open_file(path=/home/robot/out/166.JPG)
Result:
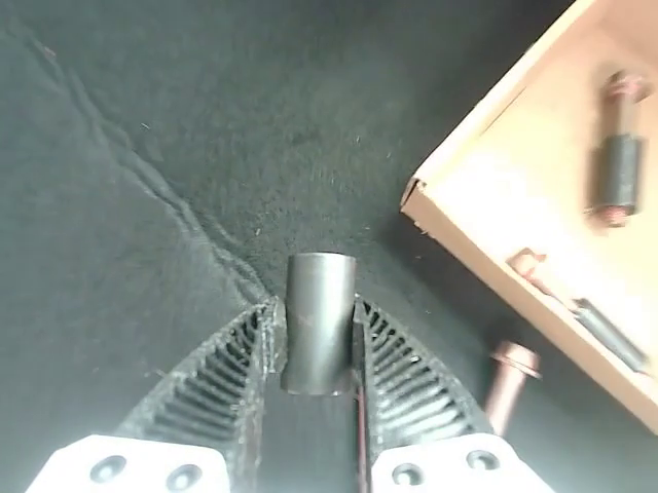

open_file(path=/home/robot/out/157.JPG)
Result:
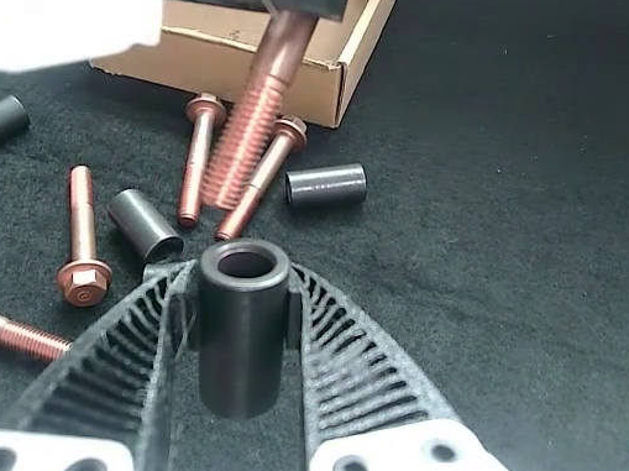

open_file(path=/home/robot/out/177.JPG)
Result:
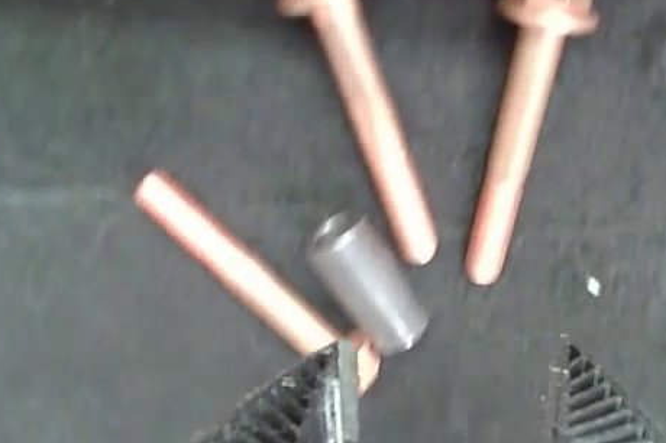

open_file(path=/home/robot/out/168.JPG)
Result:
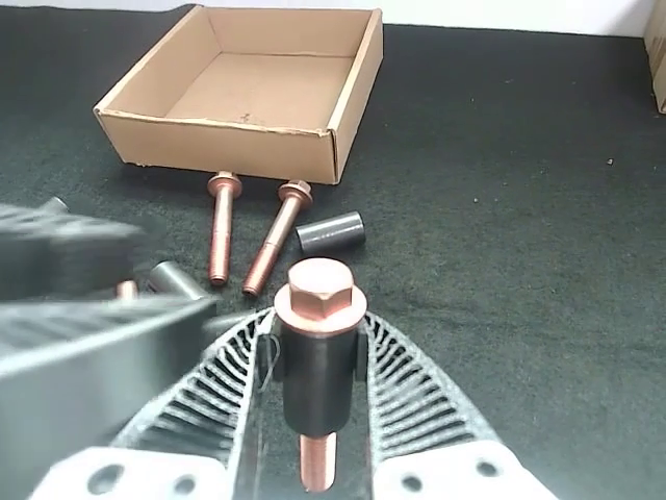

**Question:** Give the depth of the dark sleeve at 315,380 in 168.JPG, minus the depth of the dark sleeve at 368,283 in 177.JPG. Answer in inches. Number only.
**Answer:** -1.2

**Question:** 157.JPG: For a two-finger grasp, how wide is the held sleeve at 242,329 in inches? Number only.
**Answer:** 0.8

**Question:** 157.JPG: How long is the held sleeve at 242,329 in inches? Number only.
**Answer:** 1.7

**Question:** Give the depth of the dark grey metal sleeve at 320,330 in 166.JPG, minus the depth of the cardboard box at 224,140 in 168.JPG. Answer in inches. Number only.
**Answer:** -6.3

